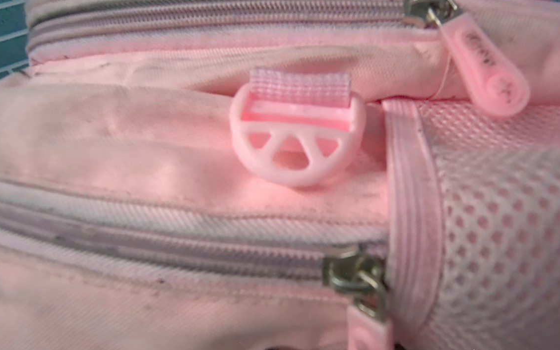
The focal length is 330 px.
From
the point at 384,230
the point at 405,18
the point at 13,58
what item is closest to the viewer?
the point at 384,230

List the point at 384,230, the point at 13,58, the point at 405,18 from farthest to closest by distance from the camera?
1. the point at 13,58
2. the point at 405,18
3. the point at 384,230

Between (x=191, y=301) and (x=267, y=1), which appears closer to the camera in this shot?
(x=191, y=301)

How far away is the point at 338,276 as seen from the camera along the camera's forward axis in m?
0.08

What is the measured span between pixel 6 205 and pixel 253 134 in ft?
0.23

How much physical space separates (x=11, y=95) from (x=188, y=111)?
0.06 metres

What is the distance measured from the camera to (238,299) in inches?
3.69

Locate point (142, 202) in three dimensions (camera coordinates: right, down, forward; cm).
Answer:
(-3.4, 0.7, 9.2)

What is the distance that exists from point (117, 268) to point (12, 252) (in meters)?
0.03

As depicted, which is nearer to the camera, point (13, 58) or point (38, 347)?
point (38, 347)

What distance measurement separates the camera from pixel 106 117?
4.16 inches

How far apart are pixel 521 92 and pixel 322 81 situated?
0.169 feet

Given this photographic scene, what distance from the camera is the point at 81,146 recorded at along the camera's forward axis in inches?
4.02

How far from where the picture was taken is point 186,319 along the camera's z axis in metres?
0.10

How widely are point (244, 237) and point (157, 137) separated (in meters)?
0.04

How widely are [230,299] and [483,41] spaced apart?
0.316 ft

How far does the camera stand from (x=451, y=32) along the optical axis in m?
0.09

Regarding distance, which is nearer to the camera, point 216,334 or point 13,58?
point 216,334

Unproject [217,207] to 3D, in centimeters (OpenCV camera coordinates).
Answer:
(-1.5, 0.8, 9.0)

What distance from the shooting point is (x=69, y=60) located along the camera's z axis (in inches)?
5.23

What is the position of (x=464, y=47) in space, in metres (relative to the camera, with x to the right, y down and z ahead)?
(0.053, -0.034, 0.088)

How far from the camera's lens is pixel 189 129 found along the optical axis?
102mm

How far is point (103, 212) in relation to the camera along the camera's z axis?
0.311ft
